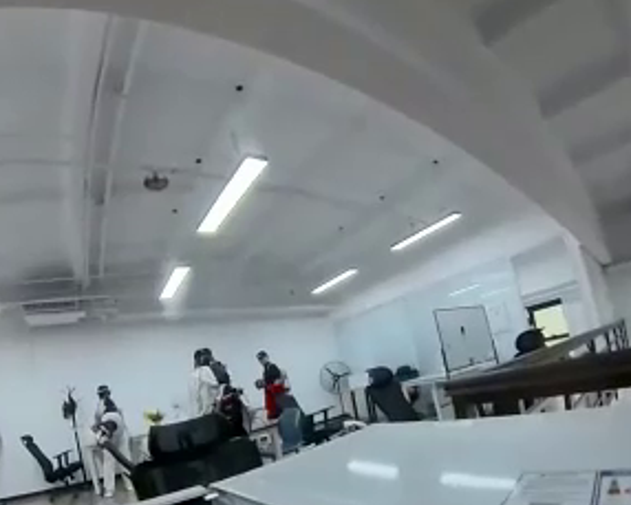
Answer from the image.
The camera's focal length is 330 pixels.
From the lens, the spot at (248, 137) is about 3.32 m away.
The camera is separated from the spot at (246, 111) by 3.05 m.
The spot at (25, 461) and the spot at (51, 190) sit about 3.95 m from each other.
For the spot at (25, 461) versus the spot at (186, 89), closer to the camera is the spot at (186, 89).
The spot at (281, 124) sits 3.26 m from the camera.
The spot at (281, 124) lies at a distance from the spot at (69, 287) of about 3.97 m.
